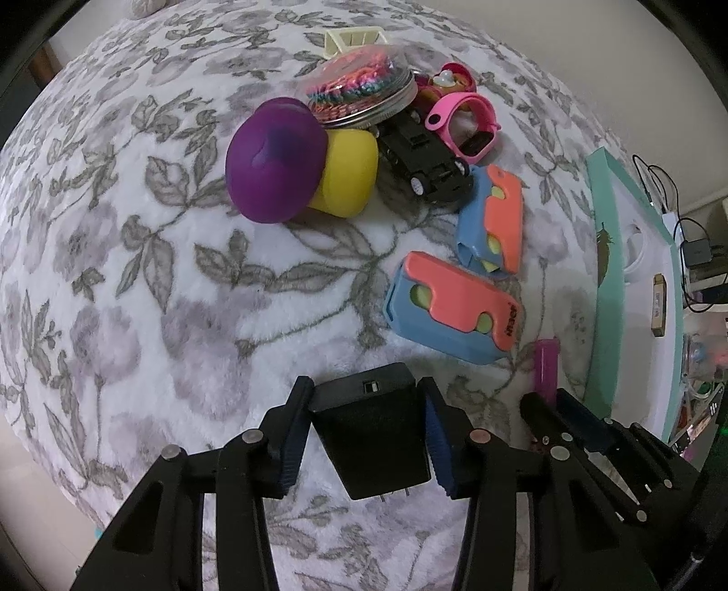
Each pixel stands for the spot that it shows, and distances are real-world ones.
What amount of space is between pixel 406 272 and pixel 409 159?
6.4cm

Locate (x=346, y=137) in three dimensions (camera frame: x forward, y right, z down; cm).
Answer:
(10.4, -0.7, -7.5)

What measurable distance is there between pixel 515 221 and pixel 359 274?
0.322 ft

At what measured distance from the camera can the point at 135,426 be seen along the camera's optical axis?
4.27 inches

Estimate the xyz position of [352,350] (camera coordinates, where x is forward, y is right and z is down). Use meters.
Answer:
(0.136, -0.005, 0.019)

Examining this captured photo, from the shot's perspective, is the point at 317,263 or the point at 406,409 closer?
the point at 406,409

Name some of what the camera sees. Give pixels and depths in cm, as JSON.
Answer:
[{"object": "black charger", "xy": [374, 432], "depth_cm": 10.0}, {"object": "black toy car", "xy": [422, 163], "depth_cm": 13.3}, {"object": "pink watch", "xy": [465, 122], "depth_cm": 17.1}, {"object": "flowered blanket", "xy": [136, 282], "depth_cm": 11.9}]

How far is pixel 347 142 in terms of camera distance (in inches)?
4.06

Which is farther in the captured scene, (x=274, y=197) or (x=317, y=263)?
(x=317, y=263)

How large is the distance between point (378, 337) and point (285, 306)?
0.159 feet

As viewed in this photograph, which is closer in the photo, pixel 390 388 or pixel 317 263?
pixel 390 388

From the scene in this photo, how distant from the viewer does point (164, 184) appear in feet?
0.419

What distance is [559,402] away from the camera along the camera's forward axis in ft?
0.469

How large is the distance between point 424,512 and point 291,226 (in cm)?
17.8

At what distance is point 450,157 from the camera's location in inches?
5.34

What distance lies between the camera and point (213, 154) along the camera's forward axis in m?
0.136

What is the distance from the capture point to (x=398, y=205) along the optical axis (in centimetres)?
15.1

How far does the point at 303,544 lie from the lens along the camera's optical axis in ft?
0.382
